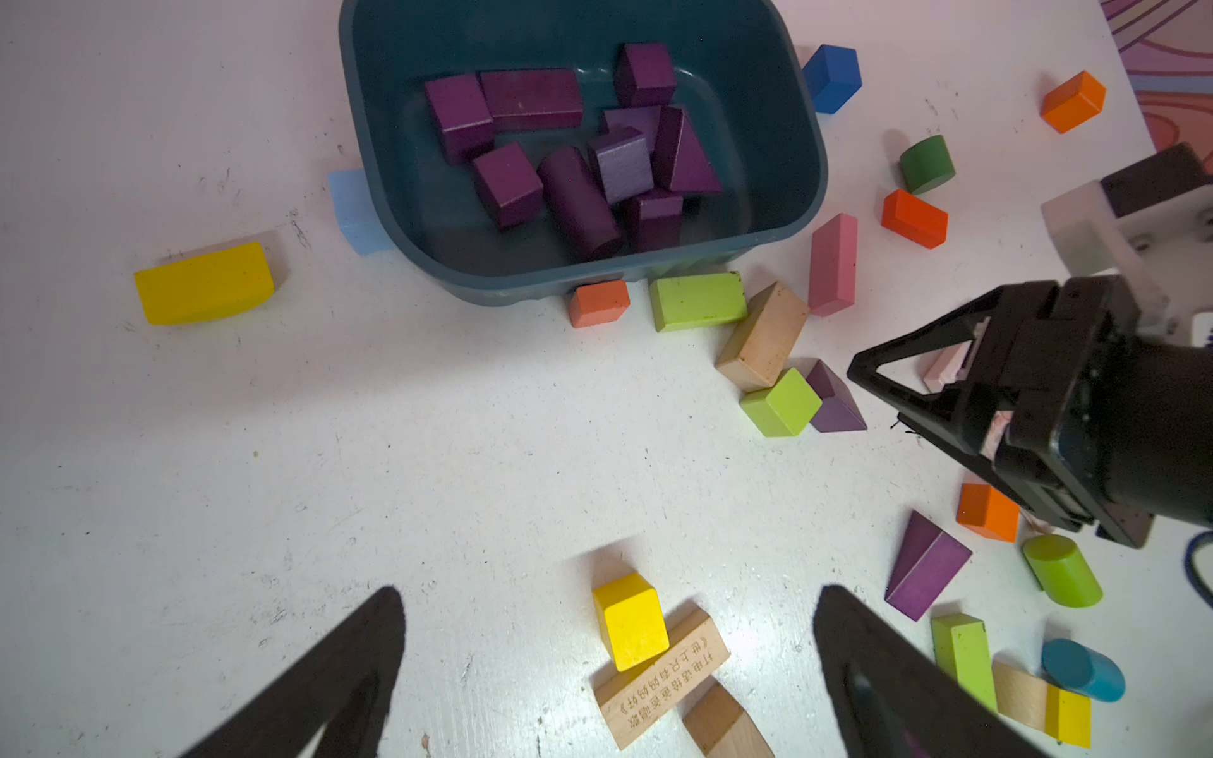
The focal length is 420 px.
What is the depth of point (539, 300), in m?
0.256
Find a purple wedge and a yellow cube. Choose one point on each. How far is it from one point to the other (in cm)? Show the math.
Purple wedge: at (927, 570), depth ~ 27.9 cm
Yellow cube: at (630, 623), depth ~ 21.3 cm
Offset across the image ~ 19.9 cm
Depth offset = 27.9 - 21.3 = 6.6 cm
Straight-line distance = sqrt(offset across the image**2 + depth offset**2) = sqrt(19.9**2 + 6.6**2) = 21.0 cm
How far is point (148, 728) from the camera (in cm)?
18.4
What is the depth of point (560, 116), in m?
0.265
